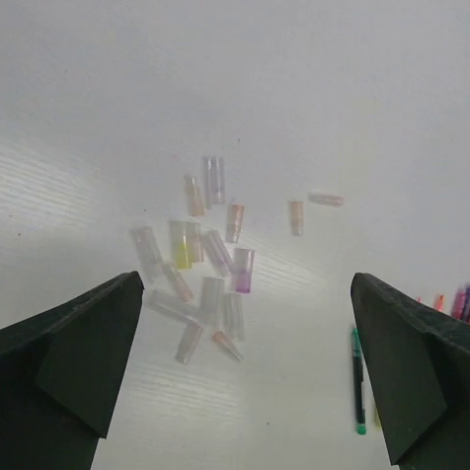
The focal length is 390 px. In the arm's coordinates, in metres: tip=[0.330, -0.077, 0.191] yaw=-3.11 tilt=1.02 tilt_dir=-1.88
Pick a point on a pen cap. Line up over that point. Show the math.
Pen cap: pixel (150, 257)
Going straight down, the gripper lands at: (148, 267)
Offset right in the picture ≈ 0.001 m
Offset up in the picture ≈ 0.009 m
Picture right, in the arm's axes = (cos(yaw), sin(yaw)) = (cos(-3.11), sin(-3.11)) = (-1.000, -0.032)
Picture up, in the arm's axes = (-sin(yaw), cos(yaw)) = (0.032, -1.000)
Move = offset right · picture right + offset up · picture up = 0.001 · (-1.000, -0.032) + 0.009 · (0.032, -1.000) = (-0.001, -0.009) m
New position = tip + move = (0.330, -0.077) + (-0.001, -0.009) = (0.329, -0.086) m
Distance to move = √((-0.001)² + (-0.009)²) = 0.009 m
Lined up before moving (within 0.02 m)? 0.009 < 0.02, so yes
